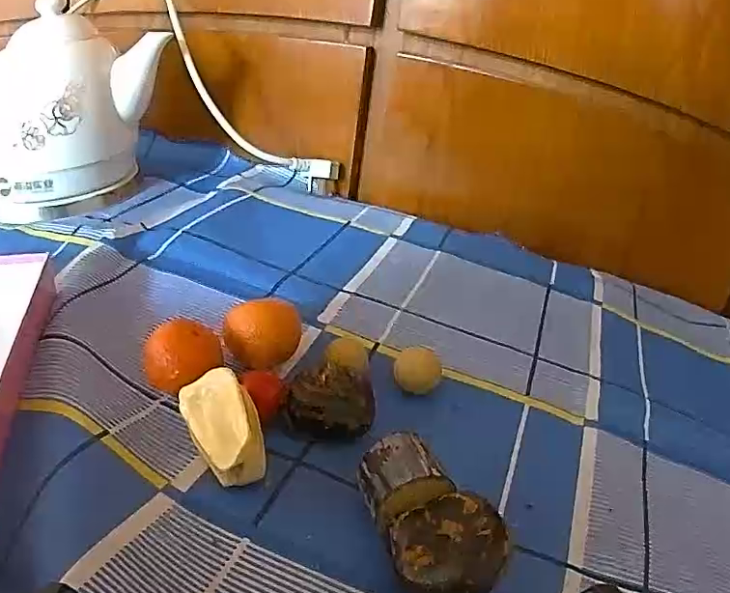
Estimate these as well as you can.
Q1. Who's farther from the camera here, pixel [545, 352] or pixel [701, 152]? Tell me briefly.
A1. Between pixel [545, 352] and pixel [701, 152], the more distant from the lens is pixel [701, 152].

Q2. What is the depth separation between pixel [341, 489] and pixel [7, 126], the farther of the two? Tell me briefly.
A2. From the viewpoint, pixel [7, 126] is farther than pixel [341, 489] by approximately 15.5 centimetres.

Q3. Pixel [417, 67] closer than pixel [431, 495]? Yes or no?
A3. No.

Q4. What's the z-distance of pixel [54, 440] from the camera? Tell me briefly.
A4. The estimated depth of pixel [54, 440] from the camera is 22.2 centimetres.

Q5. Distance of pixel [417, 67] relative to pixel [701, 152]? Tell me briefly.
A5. Taking depth into account, pixel [701, 152] and pixel [417, 67] are 26.4 centimetres apart.

